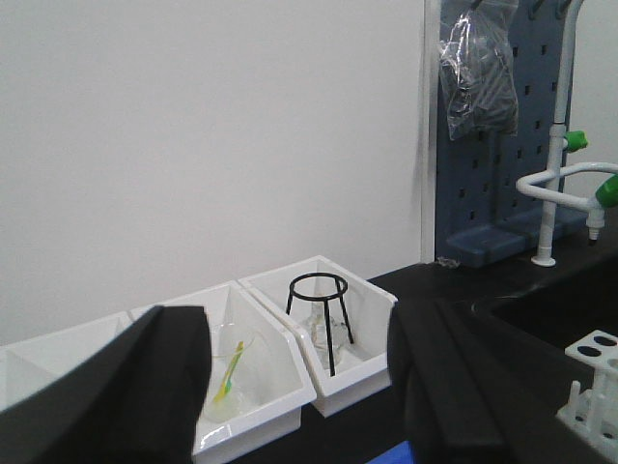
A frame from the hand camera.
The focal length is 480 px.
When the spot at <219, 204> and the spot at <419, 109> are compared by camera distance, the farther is the spot at <419, 109>.
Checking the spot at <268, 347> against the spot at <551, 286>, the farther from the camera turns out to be the spot at <551, 286>.
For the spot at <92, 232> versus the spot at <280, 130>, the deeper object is the spot at <280, 130>.
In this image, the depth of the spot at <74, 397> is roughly 0.075 metres.
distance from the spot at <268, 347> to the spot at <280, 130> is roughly 0.356 metres
